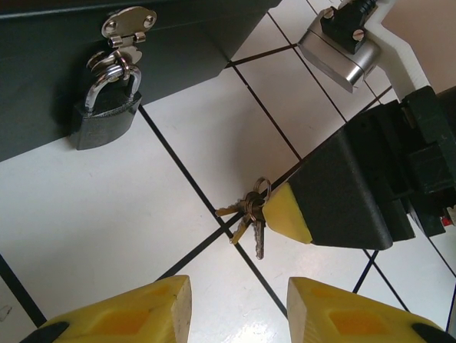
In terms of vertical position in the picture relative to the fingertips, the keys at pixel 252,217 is further up.
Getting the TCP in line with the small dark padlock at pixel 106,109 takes 6.0 cm to the left and 4.0 cm up.
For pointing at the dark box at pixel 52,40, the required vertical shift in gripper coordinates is up.
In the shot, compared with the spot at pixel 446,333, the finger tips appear higher.
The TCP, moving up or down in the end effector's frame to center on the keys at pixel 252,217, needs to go 3.8 cm down.
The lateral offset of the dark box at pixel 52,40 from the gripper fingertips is 5.7 cm to the left.
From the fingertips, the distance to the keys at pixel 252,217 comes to 10.6 cm.
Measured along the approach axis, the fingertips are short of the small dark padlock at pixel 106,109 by 6.7 cm.
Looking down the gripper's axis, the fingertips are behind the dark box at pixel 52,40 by 3.2 cm.
